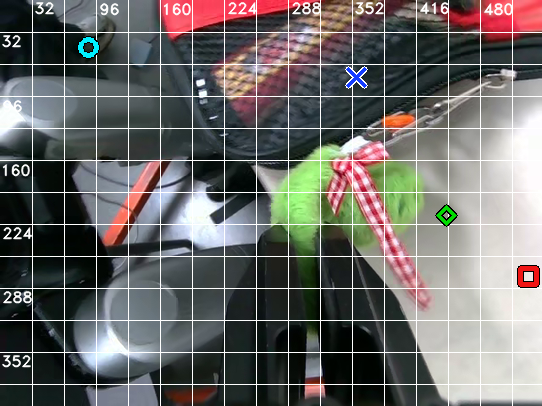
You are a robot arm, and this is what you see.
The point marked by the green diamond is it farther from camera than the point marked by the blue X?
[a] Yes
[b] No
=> [a]
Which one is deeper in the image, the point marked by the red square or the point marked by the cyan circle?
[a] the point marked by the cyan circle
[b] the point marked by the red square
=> [a]
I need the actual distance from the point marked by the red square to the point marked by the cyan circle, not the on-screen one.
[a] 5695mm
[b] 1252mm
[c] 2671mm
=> [b]
